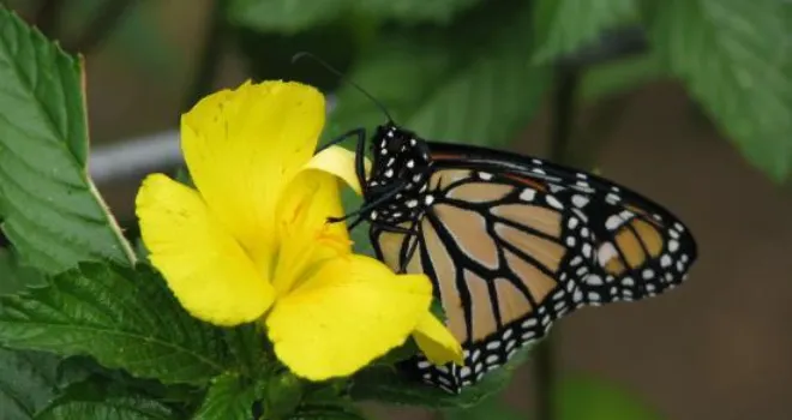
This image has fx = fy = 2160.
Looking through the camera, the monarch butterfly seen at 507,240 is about 36 cm away.
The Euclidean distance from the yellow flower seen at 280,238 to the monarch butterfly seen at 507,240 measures 8 cm.
